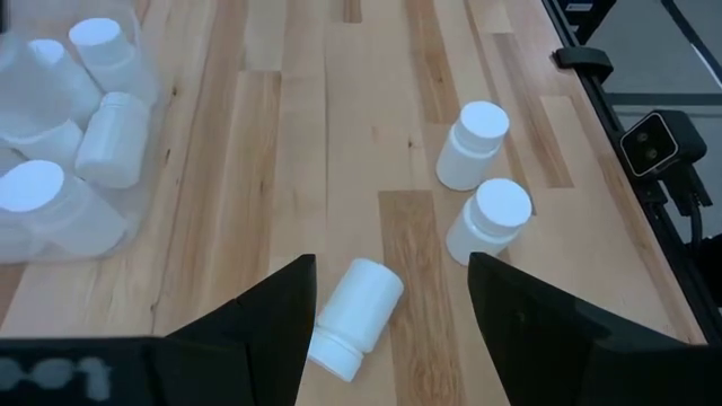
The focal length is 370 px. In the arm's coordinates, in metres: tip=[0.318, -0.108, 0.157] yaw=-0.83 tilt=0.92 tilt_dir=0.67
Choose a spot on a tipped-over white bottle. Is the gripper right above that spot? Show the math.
Tipped-over white bottle: pixel (357, 311)
Going straight down, the gripper lands at: (363, 354)
Error right in the image ≈ -0.005 m
Error up in the image ≈ 0.023 m
Image right, in the arm's axes = (cos(yaw), sin(yaw)) = (cos(-0.83), sin(-0.83)) = (0.675, -0.738)
Image up, in the arm's axes = (-sin(yaw), cos(yaw)) = (0.738, 0.675)
Move = error right * image right + error up * image up = -0.005 * (0.675, -0.738) + 0.023 * (0.738, 0.675) = (0.014, 0.019) m
Target = tip + move = (0.318, -0.108) + (0.014, 0.019) = (0.332, -0.089) m
Length of the move = sqrt(0.014^2 + 0.019^2) = 0.024 m
Lined up (within 0.02 m)? 0.024 >= 0.02, so no
